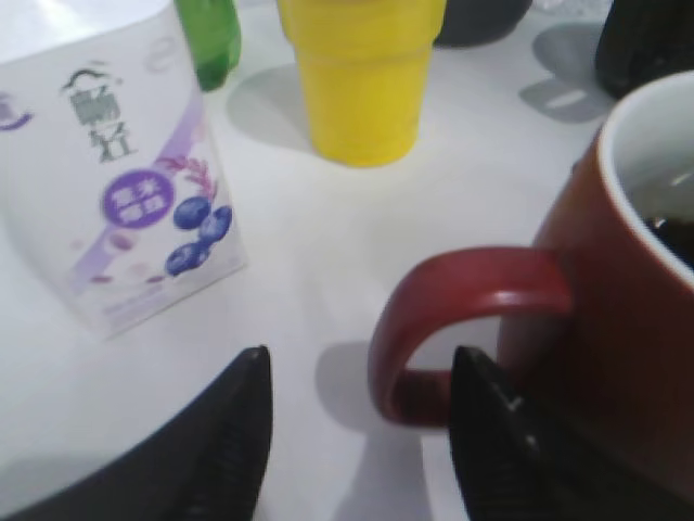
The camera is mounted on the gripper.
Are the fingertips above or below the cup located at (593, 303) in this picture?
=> below
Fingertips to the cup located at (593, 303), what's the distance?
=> about 0.054m
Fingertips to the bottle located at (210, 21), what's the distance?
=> about 0.206m
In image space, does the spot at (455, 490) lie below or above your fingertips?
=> below
